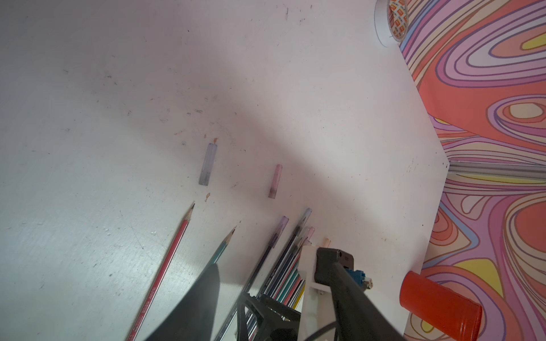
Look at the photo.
In the gripper's forward direction, the gap from the tips to the red pencil seen at (171, 251) measures eighty-three millimetres.
With the gripper as reference, the red pencil seen at (171, 251) sits to the left.
